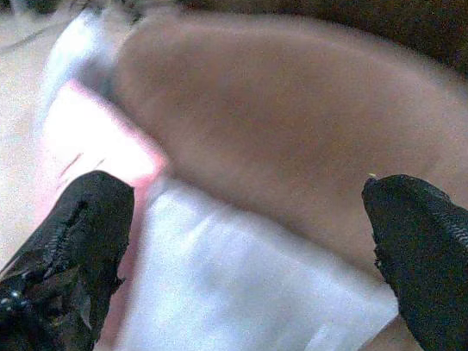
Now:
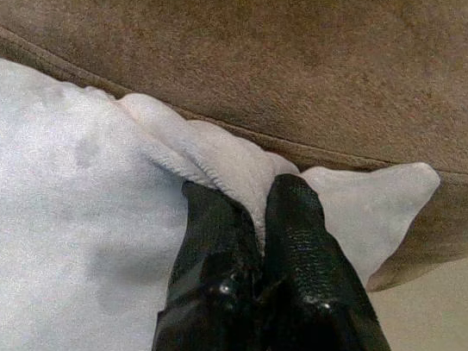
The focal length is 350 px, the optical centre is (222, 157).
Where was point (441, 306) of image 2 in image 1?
out of view
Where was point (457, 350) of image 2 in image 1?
out of view
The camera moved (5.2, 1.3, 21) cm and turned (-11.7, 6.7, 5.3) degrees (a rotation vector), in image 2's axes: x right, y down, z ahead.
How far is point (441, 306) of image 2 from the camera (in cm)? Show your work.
Same point in image 1: out of view, so can't triangulate
Depth by eye ~ 52.8 cm
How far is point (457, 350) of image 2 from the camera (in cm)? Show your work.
Same point in image 1: out of view, so can't triangulate
Depth by eye ~ 49.4 cm
